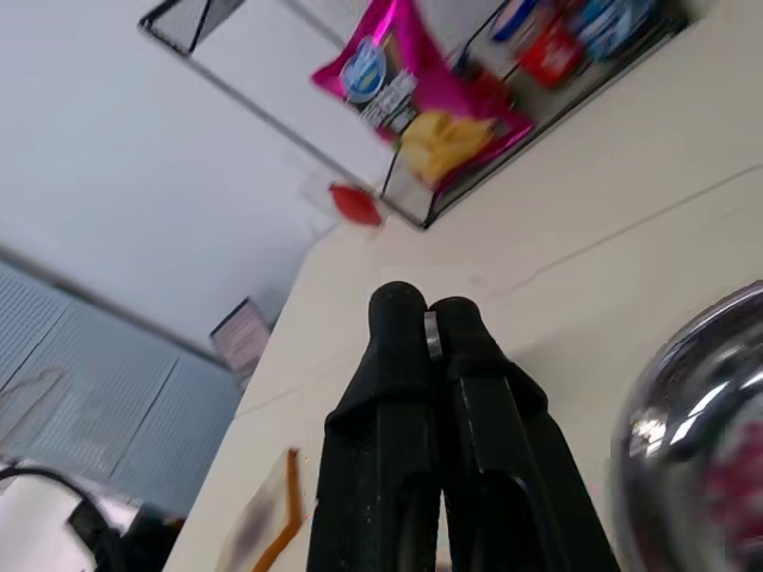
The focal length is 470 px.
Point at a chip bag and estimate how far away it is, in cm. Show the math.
Pixel: (446, 128)
Edge pixels: (355, 33), (492, 159)
Size in pixels = √((492 − 355)² + (159 − 33)²) = 186 px
Actual size ≈ 18.2 cm
Depth = focal length × actual size ÷ size in pixels = 470 × 18.2 ÷ 186 = 46.0 cm
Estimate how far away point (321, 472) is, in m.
0.063
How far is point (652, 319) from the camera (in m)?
0.231
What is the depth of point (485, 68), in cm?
50.5
